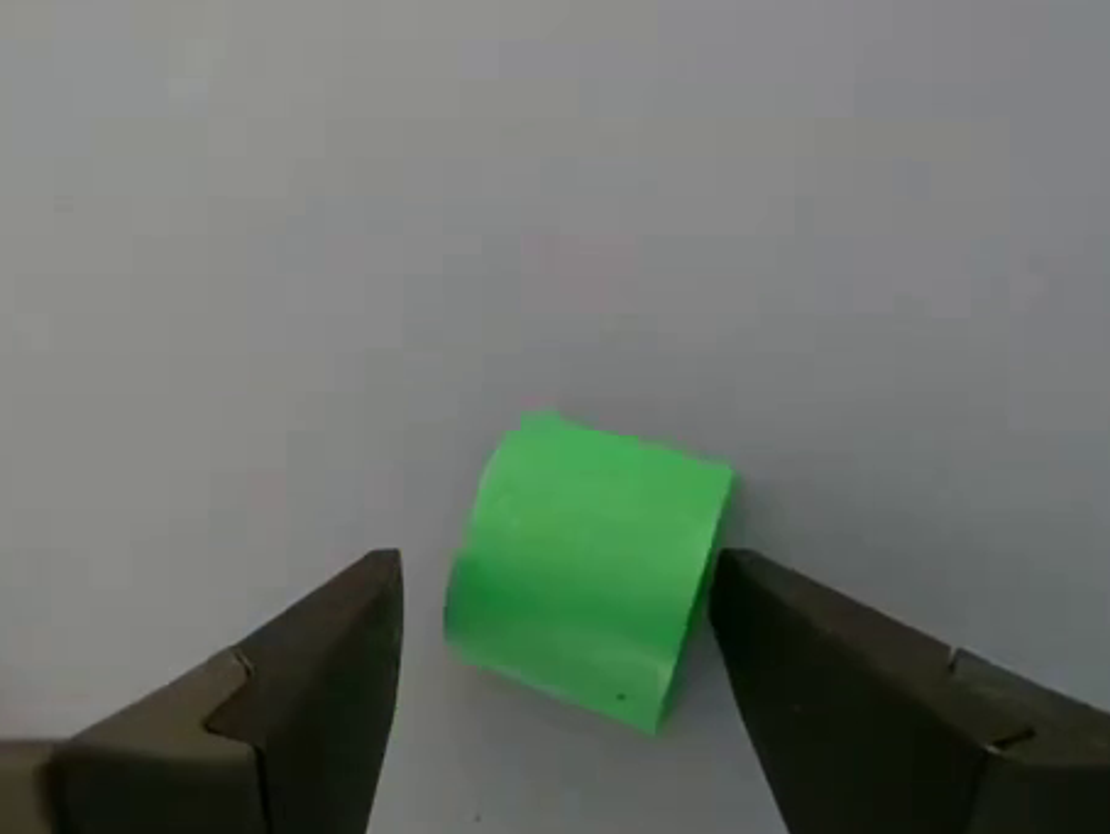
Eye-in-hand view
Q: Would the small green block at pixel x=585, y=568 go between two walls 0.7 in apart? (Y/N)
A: N.
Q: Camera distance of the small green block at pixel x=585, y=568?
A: About 3.8 in.
